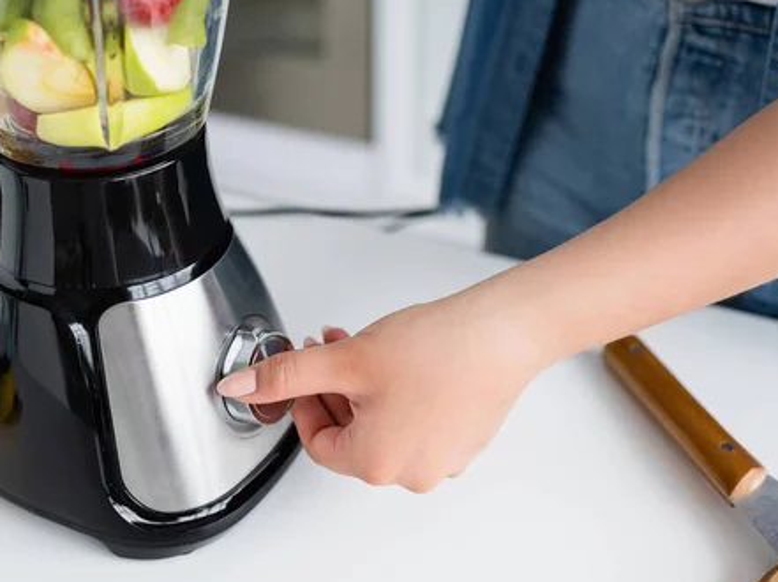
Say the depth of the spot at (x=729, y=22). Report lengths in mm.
1009

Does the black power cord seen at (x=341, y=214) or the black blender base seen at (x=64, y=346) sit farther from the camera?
black power cord

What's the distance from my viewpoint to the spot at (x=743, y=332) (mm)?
995

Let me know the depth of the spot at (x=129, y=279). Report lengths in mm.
831

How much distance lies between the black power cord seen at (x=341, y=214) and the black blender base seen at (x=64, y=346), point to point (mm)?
325

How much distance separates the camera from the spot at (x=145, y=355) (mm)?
831

